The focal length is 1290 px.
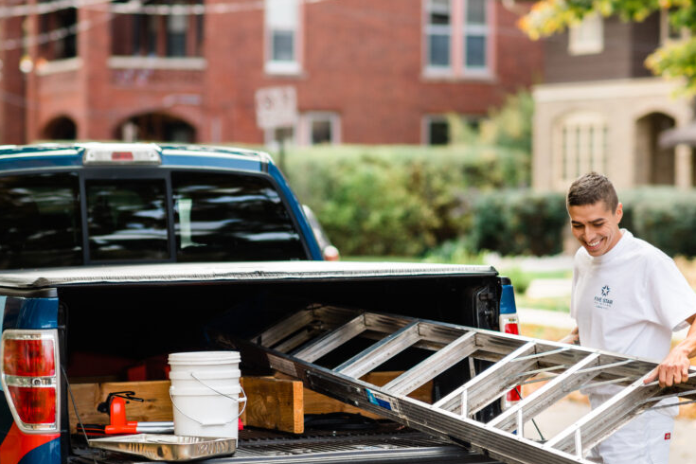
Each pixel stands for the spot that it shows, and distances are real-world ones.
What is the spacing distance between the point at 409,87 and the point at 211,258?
100 feet

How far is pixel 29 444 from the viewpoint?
4.48 metres

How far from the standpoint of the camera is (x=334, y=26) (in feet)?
119

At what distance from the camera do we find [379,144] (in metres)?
37.0

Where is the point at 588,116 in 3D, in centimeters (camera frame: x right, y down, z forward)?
(615, -294, 3289)

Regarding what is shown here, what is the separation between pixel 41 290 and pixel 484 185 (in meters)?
28.9

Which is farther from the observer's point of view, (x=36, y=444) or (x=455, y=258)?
(x=455, y=258)

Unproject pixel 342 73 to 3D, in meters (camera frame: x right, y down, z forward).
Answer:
(-0.16, -4.49, 36.59)

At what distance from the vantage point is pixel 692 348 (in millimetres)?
4519

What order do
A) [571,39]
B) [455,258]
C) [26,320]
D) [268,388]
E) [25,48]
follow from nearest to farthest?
1. [26,320]
2. [268,388]
3. [455,258]
4. [571,39]
5. [25,48]

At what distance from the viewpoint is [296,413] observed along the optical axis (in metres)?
5.20

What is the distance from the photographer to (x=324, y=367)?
218 inches

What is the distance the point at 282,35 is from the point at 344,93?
236cm

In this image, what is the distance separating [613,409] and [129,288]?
1.80 m

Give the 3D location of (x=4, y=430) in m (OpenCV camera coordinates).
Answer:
(-1.23, 0.71, 4.61)

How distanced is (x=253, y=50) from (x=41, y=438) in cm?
3169

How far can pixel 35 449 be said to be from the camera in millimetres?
4484

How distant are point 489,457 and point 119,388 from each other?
157cm

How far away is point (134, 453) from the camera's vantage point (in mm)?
4445

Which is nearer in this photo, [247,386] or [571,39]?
[247,386]

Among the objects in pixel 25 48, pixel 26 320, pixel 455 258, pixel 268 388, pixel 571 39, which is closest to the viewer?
pixel 26 320

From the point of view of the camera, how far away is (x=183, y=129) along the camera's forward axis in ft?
124

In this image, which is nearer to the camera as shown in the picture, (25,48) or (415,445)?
(415,445)
